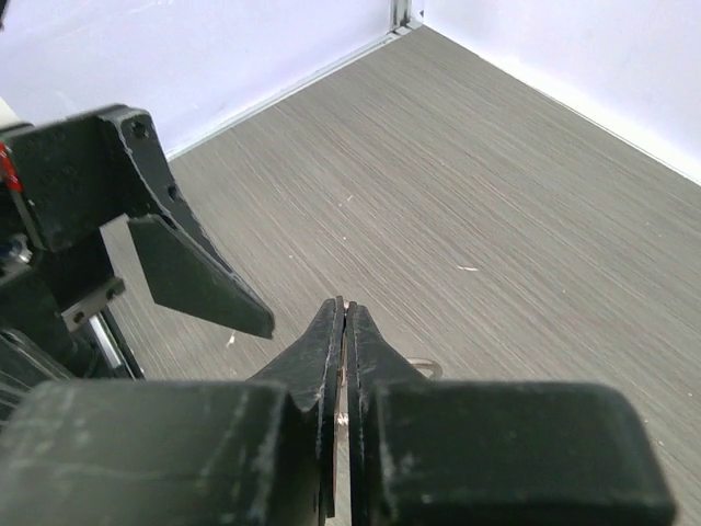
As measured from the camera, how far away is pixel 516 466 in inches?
1.20

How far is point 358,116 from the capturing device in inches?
26.50

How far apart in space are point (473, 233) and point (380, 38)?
489 millimetres

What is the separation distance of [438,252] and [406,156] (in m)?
0.170

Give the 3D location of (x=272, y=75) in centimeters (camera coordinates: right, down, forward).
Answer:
(-14.1, -33.0, 75.1)

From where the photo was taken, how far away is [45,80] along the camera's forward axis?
548 mm

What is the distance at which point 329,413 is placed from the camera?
65 millimetres

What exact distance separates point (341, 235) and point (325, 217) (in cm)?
3.6

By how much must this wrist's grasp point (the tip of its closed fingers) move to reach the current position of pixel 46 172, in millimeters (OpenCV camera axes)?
(-121, -54, 22)

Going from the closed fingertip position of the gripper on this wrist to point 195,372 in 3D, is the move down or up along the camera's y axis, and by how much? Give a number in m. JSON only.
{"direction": "down", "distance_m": 0.104}

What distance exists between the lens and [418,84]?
706 millimetres

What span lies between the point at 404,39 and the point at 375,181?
0.344 metres

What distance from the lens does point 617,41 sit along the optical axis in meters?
0.580

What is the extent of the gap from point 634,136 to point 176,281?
671mm

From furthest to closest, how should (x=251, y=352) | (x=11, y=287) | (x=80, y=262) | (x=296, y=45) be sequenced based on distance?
(x=296, y=45) → (x=251, y=352) → (x=80, y=262) → (x=11, y=287)

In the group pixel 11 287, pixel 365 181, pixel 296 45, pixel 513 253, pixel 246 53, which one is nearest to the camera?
pixel 11 287

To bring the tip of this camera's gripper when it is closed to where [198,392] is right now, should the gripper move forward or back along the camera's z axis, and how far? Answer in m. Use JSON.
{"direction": "back", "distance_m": 0.115}

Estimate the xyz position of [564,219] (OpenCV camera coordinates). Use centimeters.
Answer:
(27.3, -5.5, 54.7)

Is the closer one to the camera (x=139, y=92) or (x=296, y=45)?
(x=139, y=92)

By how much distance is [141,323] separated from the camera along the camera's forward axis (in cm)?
50.9

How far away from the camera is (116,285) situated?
22.4 centimetres

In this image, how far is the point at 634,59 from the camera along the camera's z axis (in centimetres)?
57.5

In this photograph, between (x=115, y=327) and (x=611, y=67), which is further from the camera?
(x=611, y=67)

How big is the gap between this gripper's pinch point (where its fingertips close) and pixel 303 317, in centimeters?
35.8

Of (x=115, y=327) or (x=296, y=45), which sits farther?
(x=296, y=45)

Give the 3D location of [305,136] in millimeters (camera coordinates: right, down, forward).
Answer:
(-72, -194, 658)

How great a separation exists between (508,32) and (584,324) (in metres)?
0.507
